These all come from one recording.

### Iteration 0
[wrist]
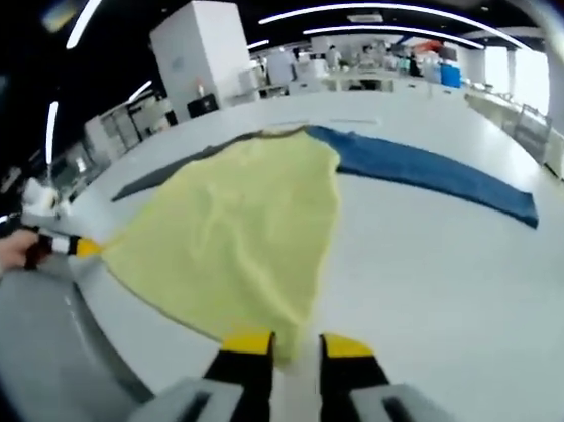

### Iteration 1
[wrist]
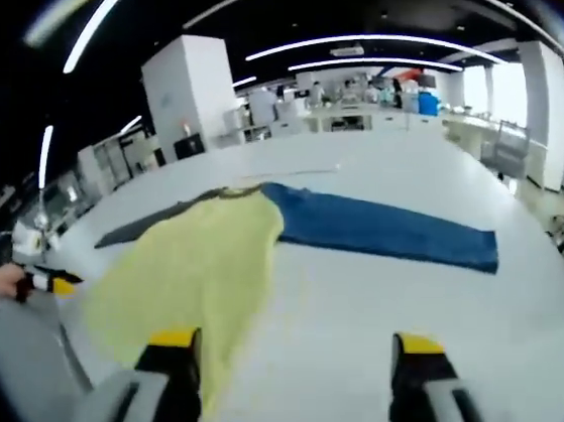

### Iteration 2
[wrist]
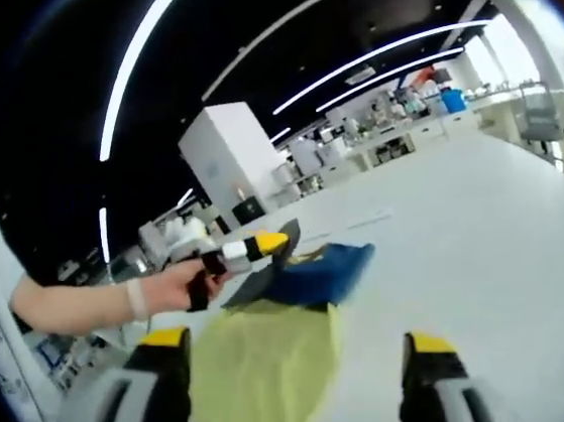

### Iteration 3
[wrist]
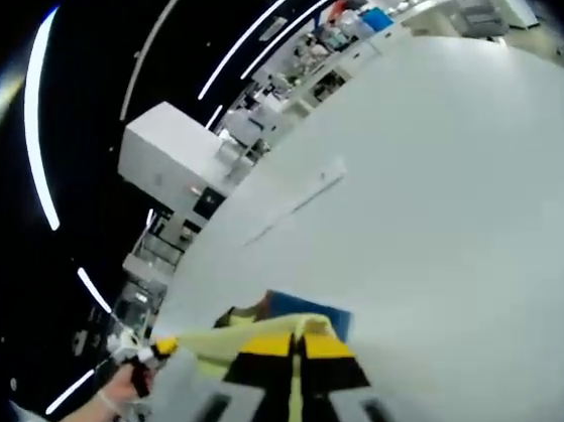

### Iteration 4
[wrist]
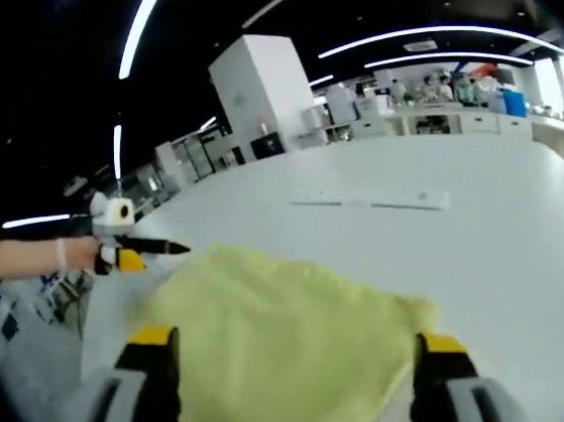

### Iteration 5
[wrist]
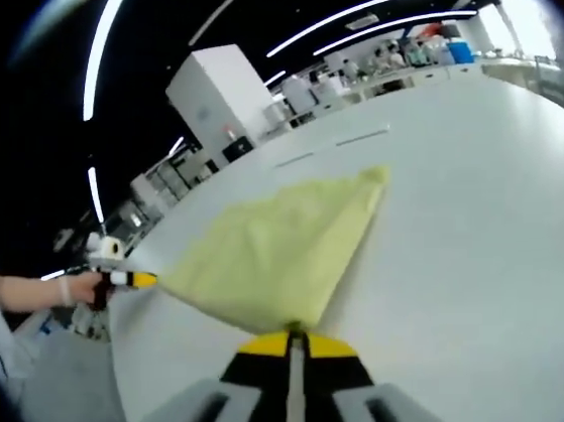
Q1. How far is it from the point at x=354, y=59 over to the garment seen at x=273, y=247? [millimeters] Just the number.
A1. 7179

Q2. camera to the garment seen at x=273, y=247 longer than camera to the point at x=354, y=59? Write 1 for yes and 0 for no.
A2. 0

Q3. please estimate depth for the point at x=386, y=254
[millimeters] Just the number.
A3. 135

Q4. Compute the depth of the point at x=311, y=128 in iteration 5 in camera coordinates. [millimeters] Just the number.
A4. 832

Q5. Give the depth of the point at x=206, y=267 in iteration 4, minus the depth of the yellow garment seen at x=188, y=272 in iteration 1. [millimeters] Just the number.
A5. 50

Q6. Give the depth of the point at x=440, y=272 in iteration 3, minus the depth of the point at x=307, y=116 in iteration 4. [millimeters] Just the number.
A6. -2401

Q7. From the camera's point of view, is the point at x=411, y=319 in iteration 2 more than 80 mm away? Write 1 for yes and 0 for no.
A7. 1

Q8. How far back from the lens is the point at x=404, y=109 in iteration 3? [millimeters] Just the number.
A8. 284

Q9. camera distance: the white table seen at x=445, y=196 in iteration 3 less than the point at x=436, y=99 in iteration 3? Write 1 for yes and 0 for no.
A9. 1

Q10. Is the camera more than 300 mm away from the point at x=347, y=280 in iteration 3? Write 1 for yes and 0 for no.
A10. 0

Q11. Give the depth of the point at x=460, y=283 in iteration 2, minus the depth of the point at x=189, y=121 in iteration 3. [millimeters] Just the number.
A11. -2913

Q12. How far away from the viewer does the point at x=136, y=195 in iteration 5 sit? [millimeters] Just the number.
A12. 5214

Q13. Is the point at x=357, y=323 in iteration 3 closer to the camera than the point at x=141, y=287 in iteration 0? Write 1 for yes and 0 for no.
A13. 1

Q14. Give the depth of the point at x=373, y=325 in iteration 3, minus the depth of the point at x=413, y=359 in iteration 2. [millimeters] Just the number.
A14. 77

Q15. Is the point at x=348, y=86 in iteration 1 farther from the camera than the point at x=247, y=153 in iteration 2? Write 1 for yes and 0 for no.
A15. 1

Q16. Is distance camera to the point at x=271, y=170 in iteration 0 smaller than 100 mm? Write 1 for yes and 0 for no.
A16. 0

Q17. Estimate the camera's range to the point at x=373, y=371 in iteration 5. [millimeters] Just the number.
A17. 76

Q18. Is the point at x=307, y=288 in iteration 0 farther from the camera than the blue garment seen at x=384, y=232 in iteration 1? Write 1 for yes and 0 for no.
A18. 0

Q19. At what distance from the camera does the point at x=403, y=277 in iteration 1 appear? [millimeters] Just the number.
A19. 190

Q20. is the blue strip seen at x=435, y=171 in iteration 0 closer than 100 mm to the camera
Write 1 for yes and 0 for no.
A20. 0

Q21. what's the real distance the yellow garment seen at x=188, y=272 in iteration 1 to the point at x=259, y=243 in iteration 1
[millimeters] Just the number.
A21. 112

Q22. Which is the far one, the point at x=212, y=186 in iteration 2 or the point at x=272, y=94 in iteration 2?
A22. point at x=272, y=94 in iteration 2

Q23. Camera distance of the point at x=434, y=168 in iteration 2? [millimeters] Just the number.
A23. 533

